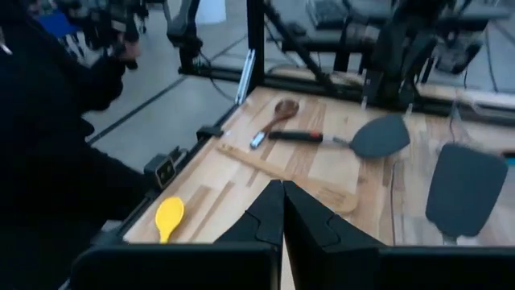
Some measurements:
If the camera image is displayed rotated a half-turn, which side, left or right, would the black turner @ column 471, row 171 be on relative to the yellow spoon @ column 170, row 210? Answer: Left
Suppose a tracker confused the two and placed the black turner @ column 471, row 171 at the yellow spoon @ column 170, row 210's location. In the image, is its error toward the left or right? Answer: Left
